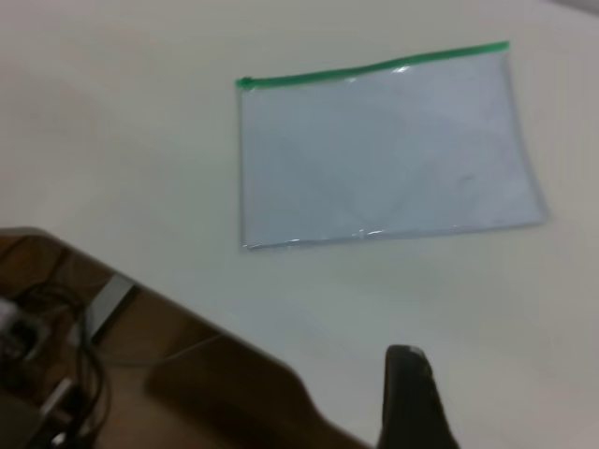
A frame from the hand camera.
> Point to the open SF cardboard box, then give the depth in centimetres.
This photo doesn't show any open SF cardboard box.
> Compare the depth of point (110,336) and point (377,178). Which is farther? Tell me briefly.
Checking point (110,336) against point (377,178), the farther from the camera turns out to be point (110,336).
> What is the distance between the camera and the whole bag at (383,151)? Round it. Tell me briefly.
The distance from the camera to the whole bag at (383,151) is 60 cm.
